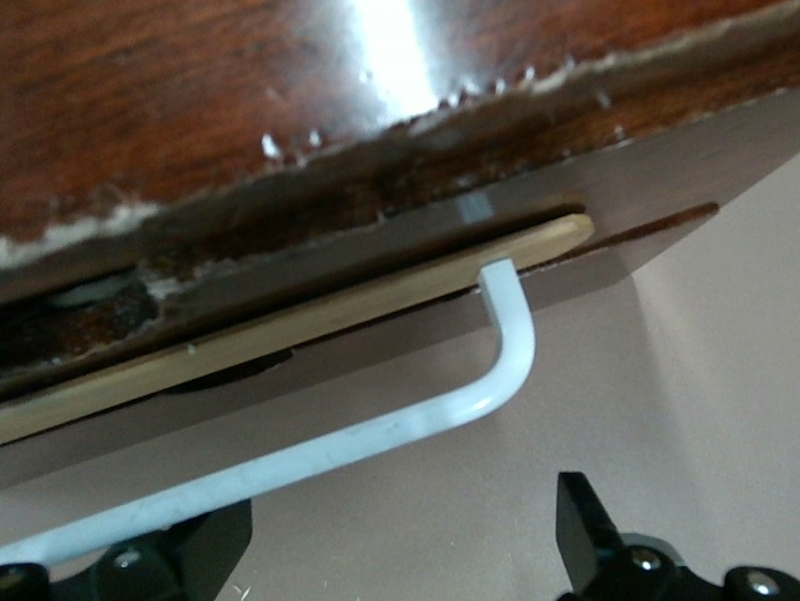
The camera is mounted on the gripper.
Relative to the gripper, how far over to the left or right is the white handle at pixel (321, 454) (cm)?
1.4 cm to the left

